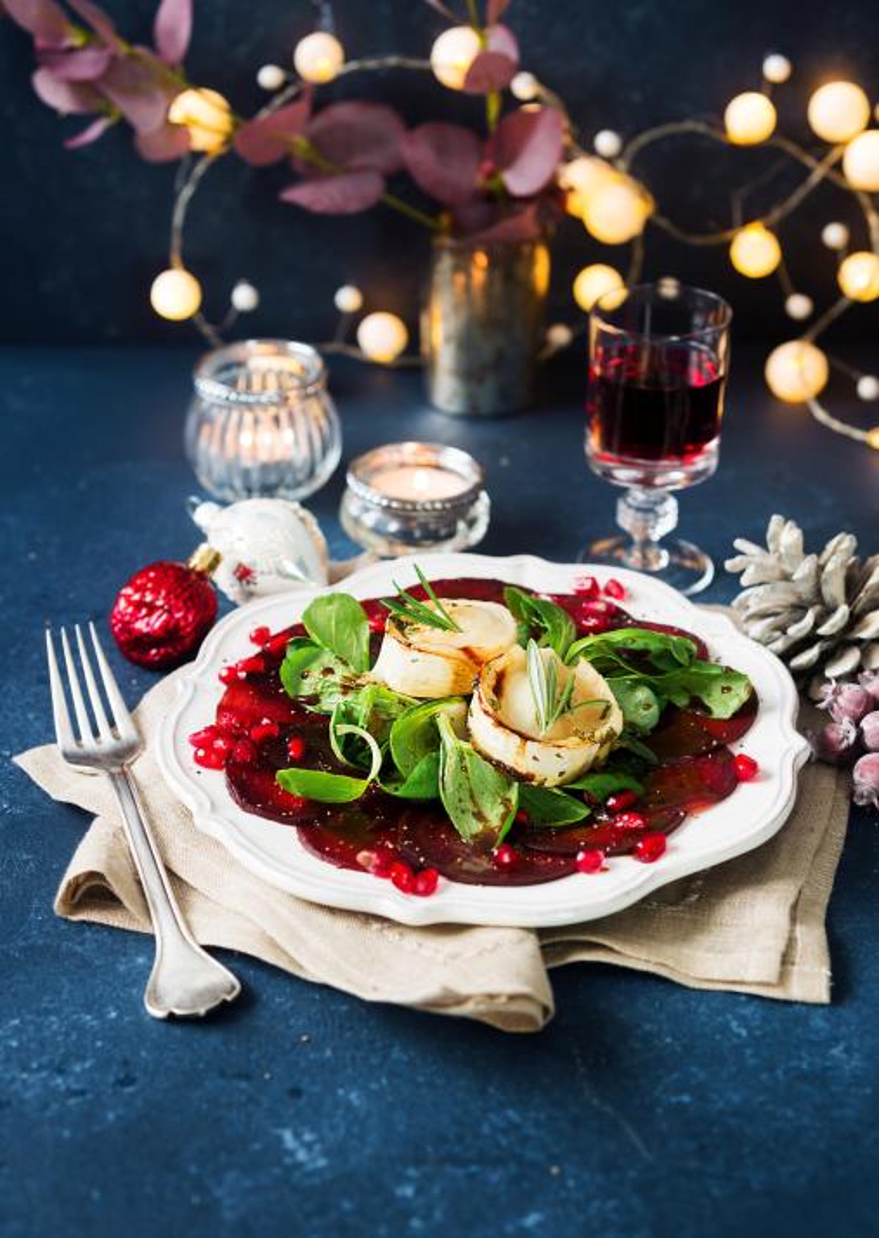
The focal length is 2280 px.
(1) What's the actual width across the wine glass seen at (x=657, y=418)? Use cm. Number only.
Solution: 6.3
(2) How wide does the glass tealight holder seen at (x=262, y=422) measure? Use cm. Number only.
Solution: 7.9
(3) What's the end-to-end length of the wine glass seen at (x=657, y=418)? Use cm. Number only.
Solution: 14.1
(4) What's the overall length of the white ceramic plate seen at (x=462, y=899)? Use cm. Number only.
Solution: 25.0
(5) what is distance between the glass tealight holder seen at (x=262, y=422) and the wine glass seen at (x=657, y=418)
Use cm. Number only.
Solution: 21.6
